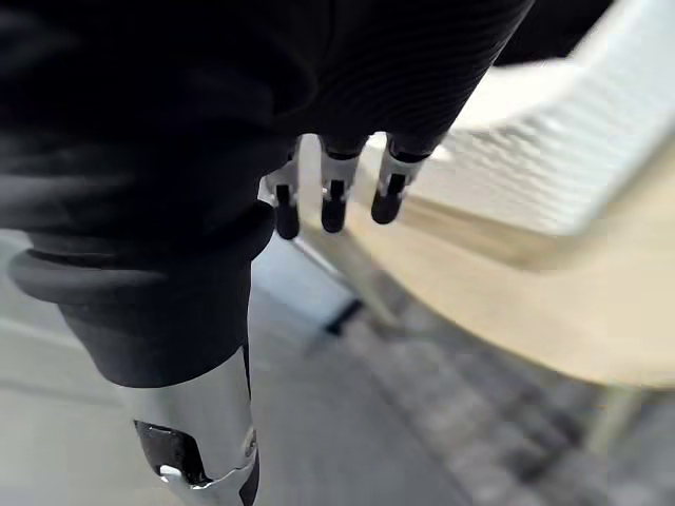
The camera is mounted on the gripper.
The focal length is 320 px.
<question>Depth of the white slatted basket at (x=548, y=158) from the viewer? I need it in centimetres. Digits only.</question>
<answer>16.6</answer>
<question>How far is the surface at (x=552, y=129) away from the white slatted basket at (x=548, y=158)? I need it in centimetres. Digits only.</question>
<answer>1.8</answer>
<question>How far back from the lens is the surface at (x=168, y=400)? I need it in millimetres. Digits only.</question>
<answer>67</answer>
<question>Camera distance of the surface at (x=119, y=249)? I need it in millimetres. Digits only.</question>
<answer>55</answer>
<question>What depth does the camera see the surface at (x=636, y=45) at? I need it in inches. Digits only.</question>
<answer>5.5</answer>
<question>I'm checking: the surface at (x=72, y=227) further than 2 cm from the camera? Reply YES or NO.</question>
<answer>YES</answer>
